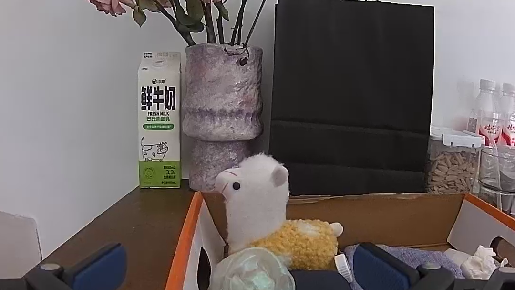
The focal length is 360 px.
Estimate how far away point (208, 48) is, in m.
0.514
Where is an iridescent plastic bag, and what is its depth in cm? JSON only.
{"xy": [250, 287], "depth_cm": 22.7}
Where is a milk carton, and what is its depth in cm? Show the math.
Location: (160, 69)
Opposite edges: (159, 52), (159, 187)
Apparent size = 187 − 52 = 135 px
Physical size ≈ 22.9 cm
Distance from the camera = focal length × physical size / apparent size = 360 × 22.9 / 135 = 61.1 cm
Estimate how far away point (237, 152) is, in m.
0.569
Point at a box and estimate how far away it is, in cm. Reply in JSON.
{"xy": [462, 222], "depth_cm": 37.2}
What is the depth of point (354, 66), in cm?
50.9
